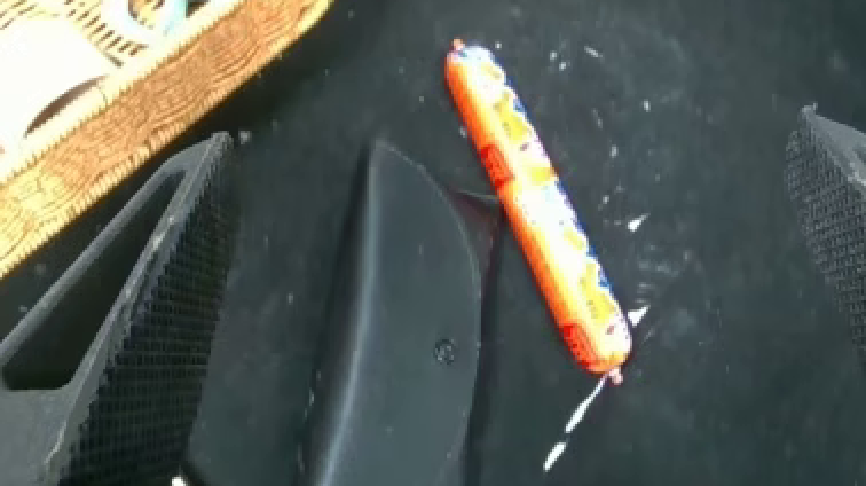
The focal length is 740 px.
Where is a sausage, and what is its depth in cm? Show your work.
Location: (537, 212)
Edges: (509, 224), (567, 196)
Apparent span = sqrt((567 - 509)^2 + (224 - 196)^2) = 64 px
True span ≈ 2.9 cm
Depth = focal length * true span / apparent span = 740 * 2.9 / 64 = 33.5 cm
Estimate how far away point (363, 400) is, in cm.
27.5
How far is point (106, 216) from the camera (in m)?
0.325
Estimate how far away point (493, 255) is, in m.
0.344
